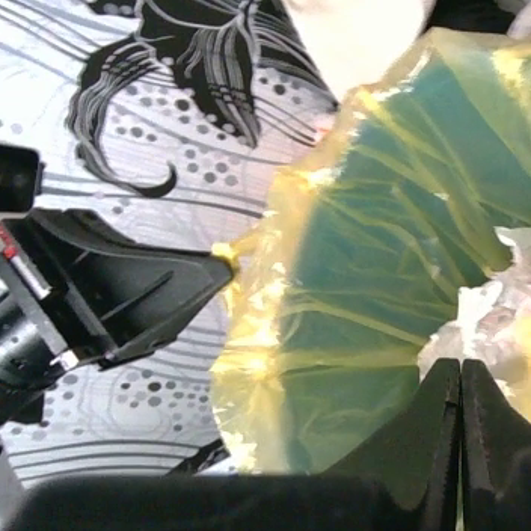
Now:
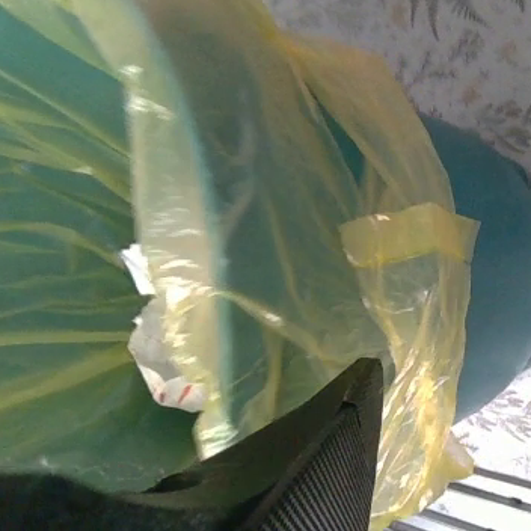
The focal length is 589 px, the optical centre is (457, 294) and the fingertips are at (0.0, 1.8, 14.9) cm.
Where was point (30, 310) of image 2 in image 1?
[361, 293]
